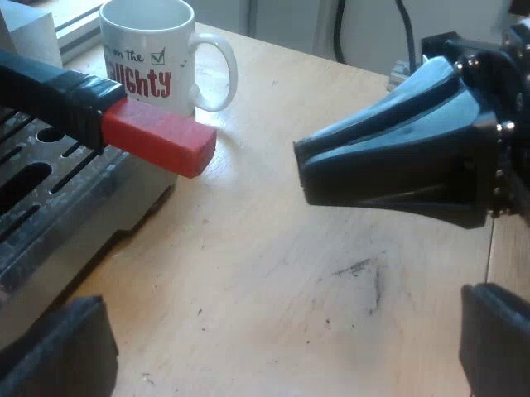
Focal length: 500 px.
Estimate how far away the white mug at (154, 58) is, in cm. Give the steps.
Real span ≈ 11.2 cm
Opposite edges: (105, 58), (234, 58)
Span in the image = 234 − 105 = 129 px
Depth = focal length × real span / span in the image = 500 × 11.2 / 129 = 43.4 cm
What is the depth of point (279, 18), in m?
1.48
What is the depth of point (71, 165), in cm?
33.5
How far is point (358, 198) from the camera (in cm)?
20.2
